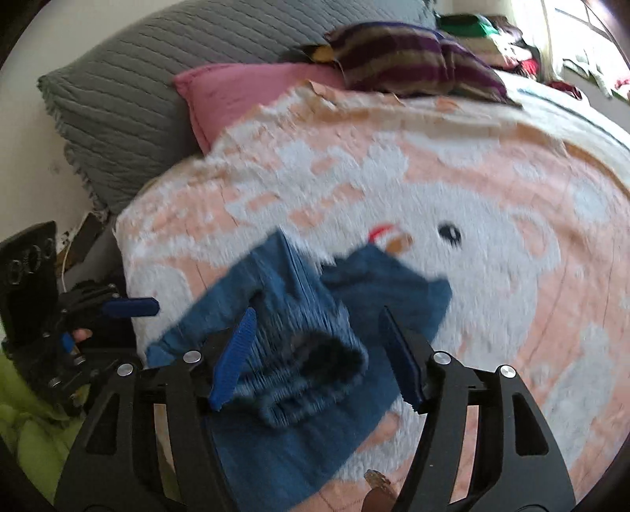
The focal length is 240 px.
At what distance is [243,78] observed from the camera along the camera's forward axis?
21.20 inches

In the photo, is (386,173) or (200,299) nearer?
(200,299)

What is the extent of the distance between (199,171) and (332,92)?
37.9 cm

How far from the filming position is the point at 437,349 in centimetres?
16.2

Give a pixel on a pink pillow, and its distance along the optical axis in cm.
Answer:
[244, 91], 53.3 cm

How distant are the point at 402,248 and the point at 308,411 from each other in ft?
0.59

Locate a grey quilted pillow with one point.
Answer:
(118,99)

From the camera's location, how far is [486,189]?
264 millimetres

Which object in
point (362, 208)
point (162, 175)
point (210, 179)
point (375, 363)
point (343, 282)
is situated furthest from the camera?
point (162, 175)

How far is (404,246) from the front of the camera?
24.2 cm

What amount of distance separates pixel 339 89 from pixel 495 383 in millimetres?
687

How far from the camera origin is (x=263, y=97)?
1.747ft

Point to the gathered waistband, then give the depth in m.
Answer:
[311, 355], 0.144 m

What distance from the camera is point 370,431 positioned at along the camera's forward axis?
12.3cm

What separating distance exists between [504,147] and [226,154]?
59.1cm

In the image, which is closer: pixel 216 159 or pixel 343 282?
pixel 343 282

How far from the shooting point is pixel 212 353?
0.260 ft

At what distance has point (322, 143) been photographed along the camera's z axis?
457mm

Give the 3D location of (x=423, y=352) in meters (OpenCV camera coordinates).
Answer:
(0.040, 0.037, 0.077)

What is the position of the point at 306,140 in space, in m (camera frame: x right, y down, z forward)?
(-0.016, -0.238, 0.483)
